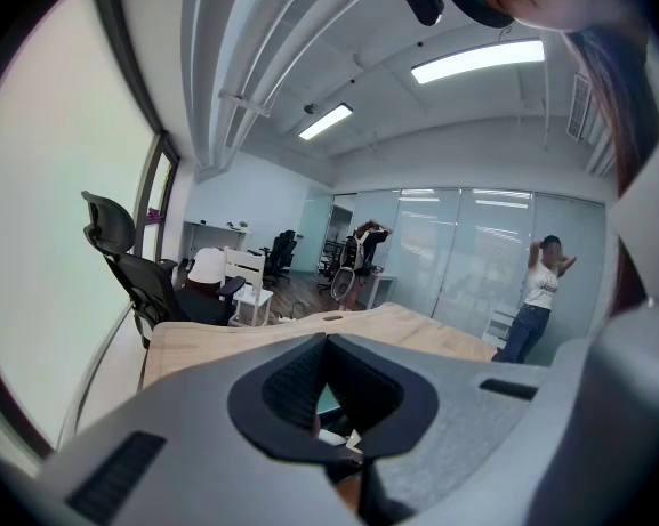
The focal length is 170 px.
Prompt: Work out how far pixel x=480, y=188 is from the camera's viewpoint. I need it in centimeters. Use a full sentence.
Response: Pixel x=480, y=188 sits 194.3 cm from the camera.

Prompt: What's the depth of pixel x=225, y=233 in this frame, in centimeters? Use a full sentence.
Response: From the viewpoint of this photo, pixel x=225, y=233 is 293.8 cm away.

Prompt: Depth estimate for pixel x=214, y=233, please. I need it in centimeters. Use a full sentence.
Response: In this image, the depth of pixel x=214, y=233 is roughly 279.6 cm.

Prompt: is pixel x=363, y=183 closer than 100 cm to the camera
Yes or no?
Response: no

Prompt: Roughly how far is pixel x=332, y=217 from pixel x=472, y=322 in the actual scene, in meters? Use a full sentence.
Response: The segment joining pixel x=332, y=217 and pixel x=472, y=322 has a length of 3.855 m.

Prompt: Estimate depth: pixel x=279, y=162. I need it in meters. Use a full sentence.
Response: From the viewpoint of this photo, pixel x=279, y=162 is 3.338 m away.

